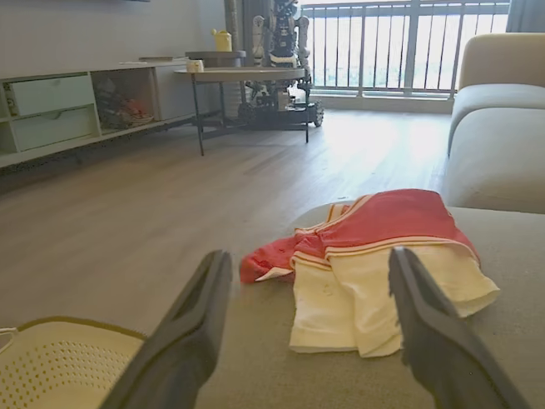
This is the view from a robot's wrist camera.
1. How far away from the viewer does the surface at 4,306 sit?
The surface at 4,306 sits about 43.0 inches away.
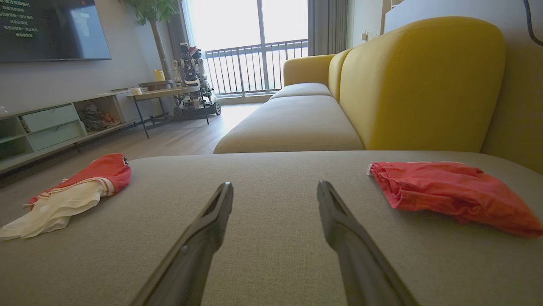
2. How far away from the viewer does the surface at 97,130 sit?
The surface at 97,130 sits about 86.9 inches away.
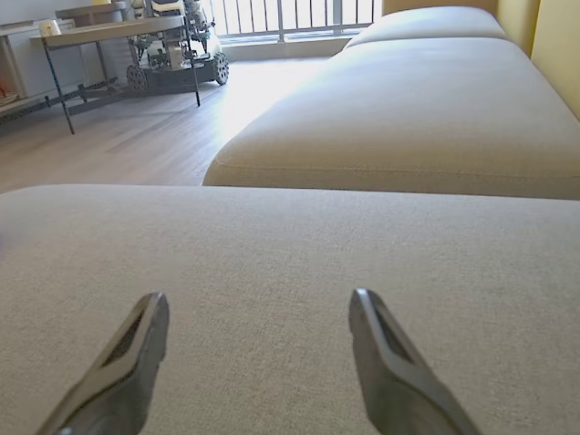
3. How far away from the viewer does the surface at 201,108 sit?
The surface at 201,108 sits about 103.3 inches away.
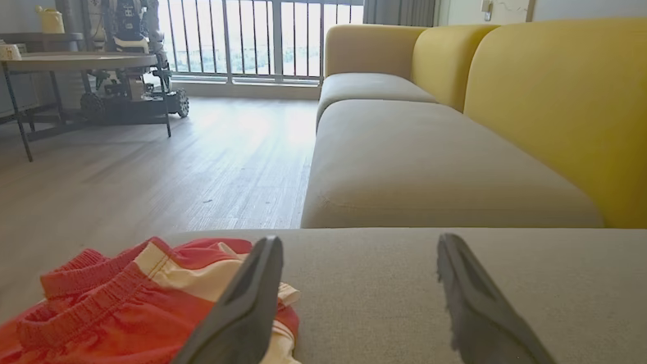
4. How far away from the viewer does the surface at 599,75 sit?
The surface at 599,75 sits about 32.5 inches away.
